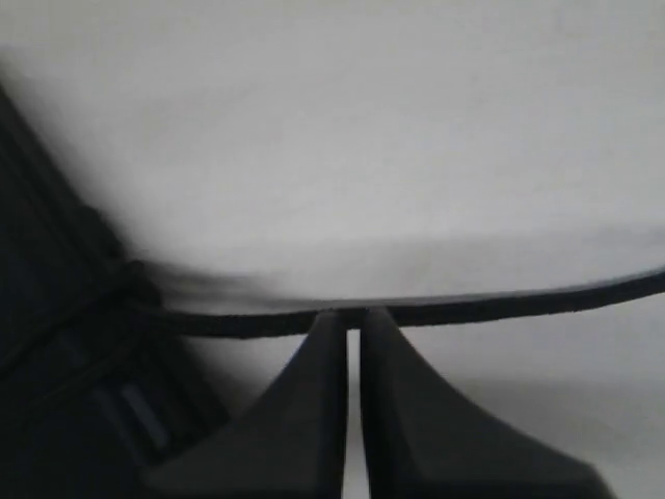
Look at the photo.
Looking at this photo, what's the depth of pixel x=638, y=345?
The depth is 19.6 centimetres.
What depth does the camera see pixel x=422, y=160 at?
About 22.0 centimetres from the camera.
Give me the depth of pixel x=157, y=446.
Roughly 20.8 centimetres from the viewpoint.
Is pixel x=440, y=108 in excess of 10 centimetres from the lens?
yes
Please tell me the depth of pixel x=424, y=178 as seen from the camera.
It's about 22.0 centimetres away.
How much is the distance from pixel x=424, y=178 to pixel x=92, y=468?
Looks like 18.7 centimetres.
